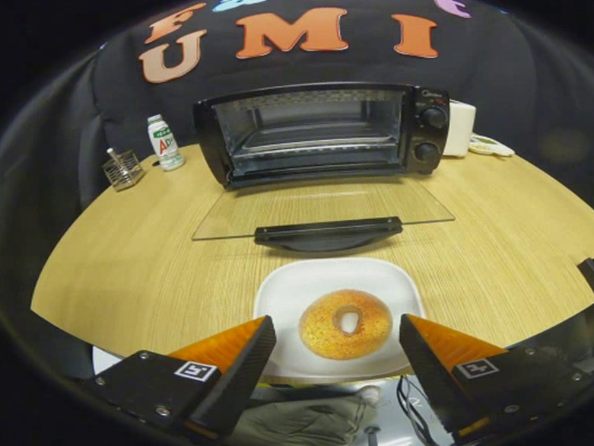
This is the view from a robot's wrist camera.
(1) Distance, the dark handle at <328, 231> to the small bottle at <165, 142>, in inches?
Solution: 22.5 in
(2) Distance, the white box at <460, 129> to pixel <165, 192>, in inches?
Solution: 26.3 in
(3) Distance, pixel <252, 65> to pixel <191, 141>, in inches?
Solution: 17.9 in
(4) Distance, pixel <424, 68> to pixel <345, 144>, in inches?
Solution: 27.0 in
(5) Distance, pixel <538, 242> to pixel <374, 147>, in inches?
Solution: 12.5 in
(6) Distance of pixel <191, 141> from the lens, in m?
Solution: 0.975 m
